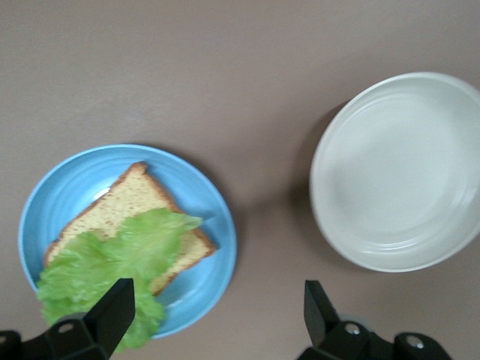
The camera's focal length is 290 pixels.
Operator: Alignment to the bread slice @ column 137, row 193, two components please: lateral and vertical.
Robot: 3.4 inches left and 1.4 inches up
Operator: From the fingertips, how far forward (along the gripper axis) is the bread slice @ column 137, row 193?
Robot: ~4.5 inches
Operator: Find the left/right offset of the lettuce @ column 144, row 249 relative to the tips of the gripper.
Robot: 3.0 inches left
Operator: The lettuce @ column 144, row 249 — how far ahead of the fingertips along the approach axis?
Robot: ~3.8 inches
